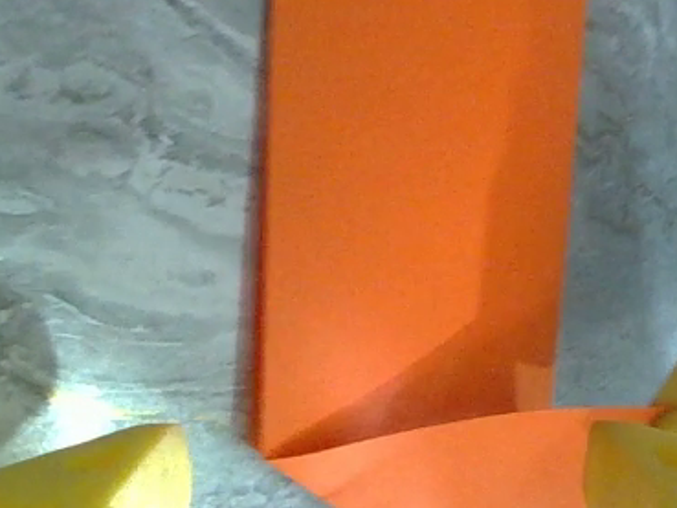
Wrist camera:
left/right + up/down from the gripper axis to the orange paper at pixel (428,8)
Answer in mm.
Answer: The gripper should go 8mm right and 44mm up.
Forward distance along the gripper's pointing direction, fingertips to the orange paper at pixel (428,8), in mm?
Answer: 72mm in the pointing direction.
